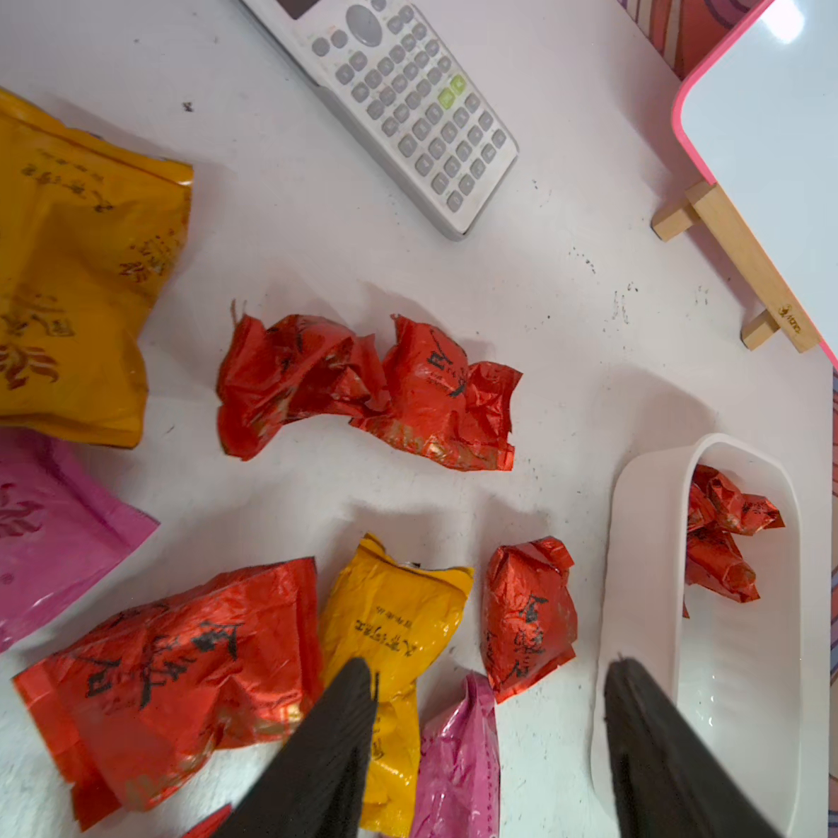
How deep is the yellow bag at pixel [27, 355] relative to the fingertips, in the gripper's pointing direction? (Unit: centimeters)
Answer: 5.9 centimeters
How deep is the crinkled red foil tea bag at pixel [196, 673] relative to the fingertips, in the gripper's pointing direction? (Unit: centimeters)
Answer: 3.9 centimeters
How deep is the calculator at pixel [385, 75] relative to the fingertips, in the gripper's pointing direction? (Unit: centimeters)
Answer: 22.6 centimeters
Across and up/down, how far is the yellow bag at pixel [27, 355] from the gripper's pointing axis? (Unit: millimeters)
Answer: left: 125 millimeters / up: 44 millimeters
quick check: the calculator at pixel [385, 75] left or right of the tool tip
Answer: left
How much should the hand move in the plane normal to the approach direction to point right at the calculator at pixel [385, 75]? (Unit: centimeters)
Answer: left: 5.2 centimeters / up: 12.5 centimeters
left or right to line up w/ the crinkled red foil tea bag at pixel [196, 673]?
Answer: left
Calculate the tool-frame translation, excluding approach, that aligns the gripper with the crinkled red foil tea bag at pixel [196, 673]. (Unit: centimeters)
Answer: left: 9.4 centimeters / down: 5.0 centimeters
